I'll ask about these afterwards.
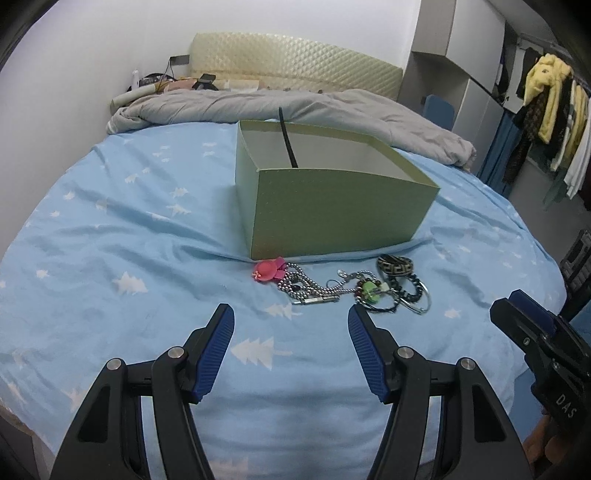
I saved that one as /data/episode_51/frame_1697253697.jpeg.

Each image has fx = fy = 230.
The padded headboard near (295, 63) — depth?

approx. 1326 millimetres

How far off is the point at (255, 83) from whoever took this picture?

approx. 1167 millimetres

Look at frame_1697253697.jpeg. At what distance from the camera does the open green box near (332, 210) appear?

approx. 230 millimetres

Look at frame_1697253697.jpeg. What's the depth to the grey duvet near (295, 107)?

approx. 673 millimetres

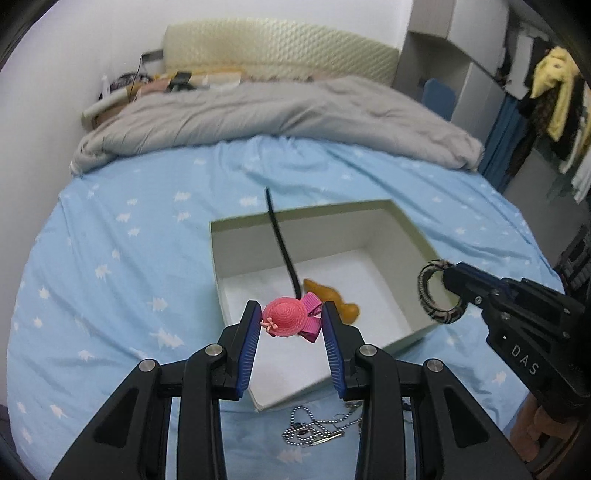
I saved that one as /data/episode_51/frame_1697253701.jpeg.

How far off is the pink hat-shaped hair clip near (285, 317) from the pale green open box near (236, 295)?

approx. 189 millimetres

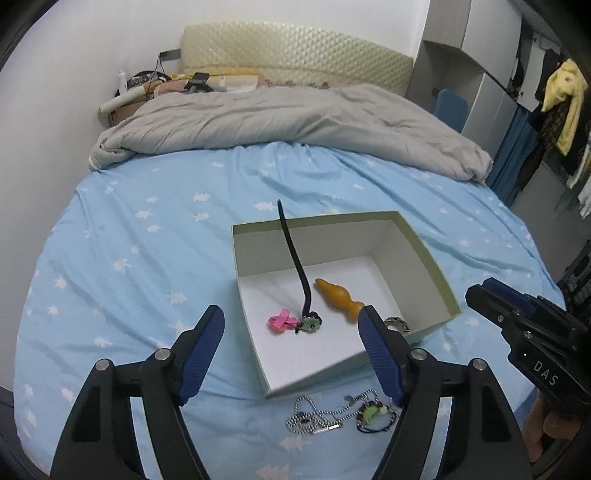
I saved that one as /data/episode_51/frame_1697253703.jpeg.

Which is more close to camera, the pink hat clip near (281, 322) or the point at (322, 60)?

the pink hat clip near (281, 322)

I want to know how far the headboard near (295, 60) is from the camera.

approx. 1190 millimetres

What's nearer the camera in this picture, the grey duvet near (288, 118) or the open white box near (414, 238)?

the open white box

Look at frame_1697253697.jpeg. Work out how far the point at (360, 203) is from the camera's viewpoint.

approx. 234 millimetres

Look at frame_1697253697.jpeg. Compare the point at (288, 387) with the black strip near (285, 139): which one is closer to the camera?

the point at (288, 387)

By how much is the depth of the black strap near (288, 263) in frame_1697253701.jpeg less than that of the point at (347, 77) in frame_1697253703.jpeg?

1053 millimetres

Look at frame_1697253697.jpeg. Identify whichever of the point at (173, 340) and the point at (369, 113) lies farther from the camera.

the point at (369, 113)

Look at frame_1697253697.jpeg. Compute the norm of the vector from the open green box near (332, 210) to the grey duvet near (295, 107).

approx. 625 millimetres

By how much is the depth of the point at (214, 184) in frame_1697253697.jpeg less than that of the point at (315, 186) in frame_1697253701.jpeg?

94 millimetres

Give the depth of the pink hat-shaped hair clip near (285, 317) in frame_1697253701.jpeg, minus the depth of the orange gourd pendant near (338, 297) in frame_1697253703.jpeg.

-197 millimetres

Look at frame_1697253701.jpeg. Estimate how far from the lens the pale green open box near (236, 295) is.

approx. 286 millimetres

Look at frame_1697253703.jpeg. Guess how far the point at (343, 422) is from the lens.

approx. 211 millimetres

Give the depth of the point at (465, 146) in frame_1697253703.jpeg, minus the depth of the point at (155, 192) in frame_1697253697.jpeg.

428 millimetres

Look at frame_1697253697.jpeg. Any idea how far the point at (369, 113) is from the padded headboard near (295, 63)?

approx. 874 millimetres

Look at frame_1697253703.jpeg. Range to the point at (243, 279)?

approx. 327 millimetres

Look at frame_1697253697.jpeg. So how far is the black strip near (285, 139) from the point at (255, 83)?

approx. 1255 millimetres

